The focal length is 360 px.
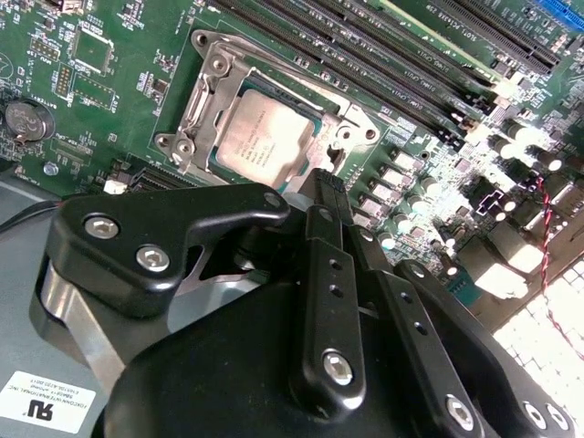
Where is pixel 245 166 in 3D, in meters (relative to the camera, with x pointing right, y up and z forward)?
(-0.024, 0.026, 0.189)

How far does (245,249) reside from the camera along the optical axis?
11.1 cm

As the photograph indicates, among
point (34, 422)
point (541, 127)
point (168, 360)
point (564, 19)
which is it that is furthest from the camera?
point (541, 127)

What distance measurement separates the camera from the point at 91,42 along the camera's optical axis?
0.169 metres

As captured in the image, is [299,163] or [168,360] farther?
[299,163]

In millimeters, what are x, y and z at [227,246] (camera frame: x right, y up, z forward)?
(-19, -9, 111)

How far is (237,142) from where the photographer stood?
182 mm

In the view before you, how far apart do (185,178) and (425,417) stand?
0.561ft

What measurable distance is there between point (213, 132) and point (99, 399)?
127 mm

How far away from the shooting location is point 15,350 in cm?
14.0

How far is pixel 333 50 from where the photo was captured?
16.5 centimetres

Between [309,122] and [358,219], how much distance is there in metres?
0.062

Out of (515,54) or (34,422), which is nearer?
(34,422)

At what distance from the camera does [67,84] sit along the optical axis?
179 mm

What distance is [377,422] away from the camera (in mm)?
65

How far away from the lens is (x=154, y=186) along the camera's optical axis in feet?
0.664

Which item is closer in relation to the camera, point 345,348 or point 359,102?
point 345,348

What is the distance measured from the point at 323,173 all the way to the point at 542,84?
0.117m

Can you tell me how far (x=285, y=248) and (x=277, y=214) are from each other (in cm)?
1.2

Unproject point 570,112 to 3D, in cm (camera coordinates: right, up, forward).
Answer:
(14.0, 5.2, 17.9)

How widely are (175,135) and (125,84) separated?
34mm

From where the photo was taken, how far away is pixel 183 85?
0.582ft

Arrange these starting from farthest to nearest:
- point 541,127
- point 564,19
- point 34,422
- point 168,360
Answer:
point 541,127 → point 564,19 → point 34,422 → point 168,360
